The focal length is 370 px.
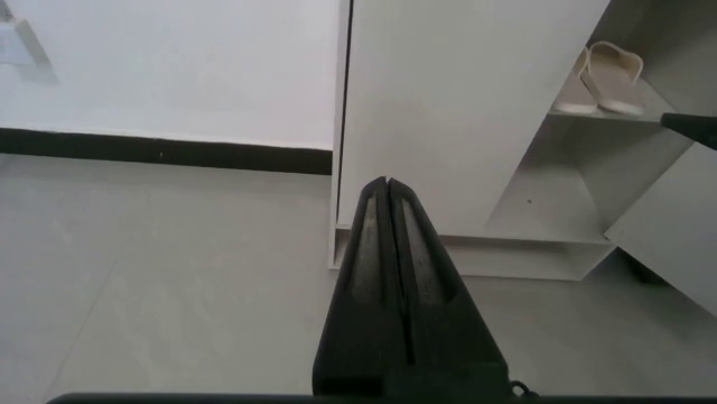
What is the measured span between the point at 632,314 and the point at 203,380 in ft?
2.420

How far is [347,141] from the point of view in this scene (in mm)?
426

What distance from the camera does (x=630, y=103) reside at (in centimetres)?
46.3

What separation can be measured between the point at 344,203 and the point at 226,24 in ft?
1.136

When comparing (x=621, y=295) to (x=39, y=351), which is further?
(x=621, y=295)

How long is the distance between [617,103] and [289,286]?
54.9 cm

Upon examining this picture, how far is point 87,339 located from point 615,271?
0.931m

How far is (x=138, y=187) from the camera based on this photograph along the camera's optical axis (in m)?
0.717

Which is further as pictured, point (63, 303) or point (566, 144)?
point (566, 144)

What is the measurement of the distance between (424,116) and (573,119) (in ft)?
1.465

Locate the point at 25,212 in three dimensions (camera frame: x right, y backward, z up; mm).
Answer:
(-616, -670, -13)

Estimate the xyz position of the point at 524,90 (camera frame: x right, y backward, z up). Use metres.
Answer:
(0.178, -0.381, 0.122)

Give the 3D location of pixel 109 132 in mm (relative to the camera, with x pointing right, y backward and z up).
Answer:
(-485, -709, 143)

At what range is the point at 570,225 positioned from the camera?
0.599 meters

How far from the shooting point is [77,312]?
1.867 feet

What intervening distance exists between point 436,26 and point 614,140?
1.420 feet

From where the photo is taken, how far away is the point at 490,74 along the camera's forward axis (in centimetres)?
36.8

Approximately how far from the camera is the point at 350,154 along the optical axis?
1.446 ft

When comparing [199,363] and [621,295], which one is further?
[621,295]

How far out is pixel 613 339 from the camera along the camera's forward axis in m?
0.620

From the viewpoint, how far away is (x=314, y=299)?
0.611 metres
